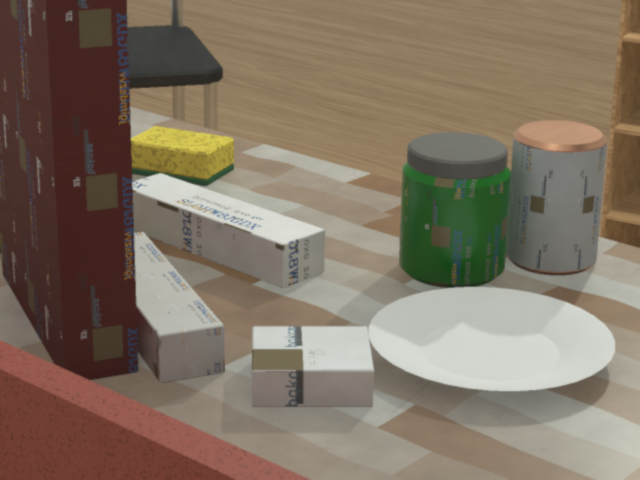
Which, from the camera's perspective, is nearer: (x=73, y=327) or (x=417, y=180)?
(x=73, y=327)

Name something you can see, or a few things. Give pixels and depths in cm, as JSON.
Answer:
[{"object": "jar", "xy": [454, 209], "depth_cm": 112.7}]

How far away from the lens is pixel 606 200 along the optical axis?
8.497ft

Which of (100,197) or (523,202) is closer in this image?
(100,197)

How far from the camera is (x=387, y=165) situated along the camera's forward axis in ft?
12.724

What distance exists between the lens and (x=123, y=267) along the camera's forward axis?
0.979m

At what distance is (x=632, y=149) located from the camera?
266.2cm

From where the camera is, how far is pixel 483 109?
4.387 meters

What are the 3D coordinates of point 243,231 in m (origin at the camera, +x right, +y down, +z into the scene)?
(-0.060, -0.007, 1.165)

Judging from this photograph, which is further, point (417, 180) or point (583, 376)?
point (417, 180)

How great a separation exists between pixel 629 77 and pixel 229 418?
176.3cm

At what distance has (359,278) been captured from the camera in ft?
3.849

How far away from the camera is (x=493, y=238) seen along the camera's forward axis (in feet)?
3.763

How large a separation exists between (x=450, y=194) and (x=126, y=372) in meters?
0.287

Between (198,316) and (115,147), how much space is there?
137 millimetres

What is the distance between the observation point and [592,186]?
1162 mm

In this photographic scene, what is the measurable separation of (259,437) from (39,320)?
21.2cm

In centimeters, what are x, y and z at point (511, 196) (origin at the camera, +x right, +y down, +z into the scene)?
(15.4, -3.5, 118.9)
